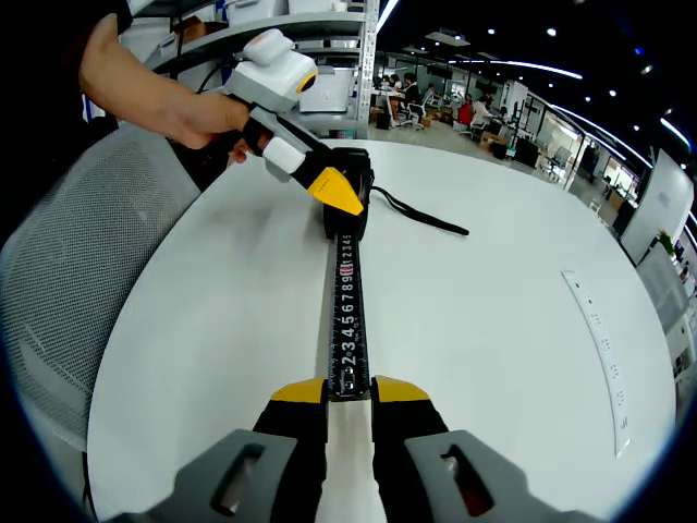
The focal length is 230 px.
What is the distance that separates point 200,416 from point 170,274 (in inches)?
6.34

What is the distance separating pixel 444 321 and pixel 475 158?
566 mm

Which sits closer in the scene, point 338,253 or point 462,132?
point 338,253

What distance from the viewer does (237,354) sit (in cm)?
15.1

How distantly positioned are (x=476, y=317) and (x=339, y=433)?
0.489 feet

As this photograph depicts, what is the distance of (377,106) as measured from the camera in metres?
3.54

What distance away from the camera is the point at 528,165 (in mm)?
3476

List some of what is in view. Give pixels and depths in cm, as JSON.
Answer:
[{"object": "blade", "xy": [347, 317], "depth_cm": 14.7}]

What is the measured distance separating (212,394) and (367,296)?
14.9 centimetres

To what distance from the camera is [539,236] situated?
288 millimetres

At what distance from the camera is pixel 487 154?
10.965ft

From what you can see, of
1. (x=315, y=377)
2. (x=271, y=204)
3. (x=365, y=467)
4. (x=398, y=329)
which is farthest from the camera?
(x=271, y=204)

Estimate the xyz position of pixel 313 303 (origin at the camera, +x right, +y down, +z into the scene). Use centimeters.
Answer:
(-3.2, 2.8, 18.8)

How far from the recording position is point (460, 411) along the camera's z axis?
129 mm

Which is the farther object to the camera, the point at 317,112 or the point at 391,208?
the point at 317,112

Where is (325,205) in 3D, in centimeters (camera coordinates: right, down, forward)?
(-2.8, -6.7, 23.1)

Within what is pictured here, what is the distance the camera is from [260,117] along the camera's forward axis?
166 millimetres

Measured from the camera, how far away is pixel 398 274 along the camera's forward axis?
0.21m
